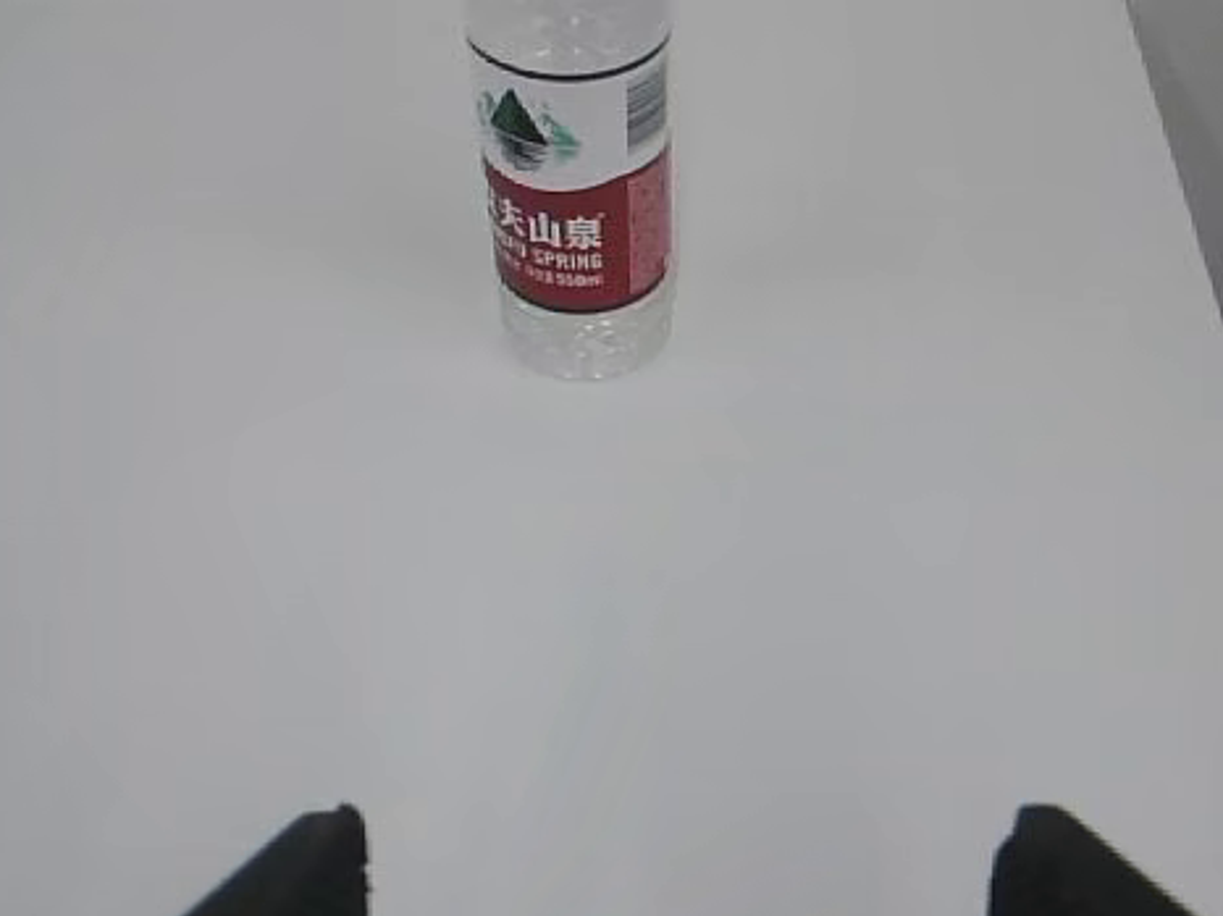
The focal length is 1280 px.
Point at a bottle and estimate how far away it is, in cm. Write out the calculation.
Location: (576, 195)
Edges: (488, 190), (669, 188)
Size in pixels = sqrt((669 - 488)**2 + (190 - 188)**2) = 181 px
True size ~ 6.0 cm
Distance from the camera = focal length * true size / size in pixels = 1280 * 6.0 / 181 = 42.4 cm
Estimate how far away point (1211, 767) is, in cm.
38.5
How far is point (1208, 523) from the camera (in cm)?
44.3
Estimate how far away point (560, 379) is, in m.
0.479
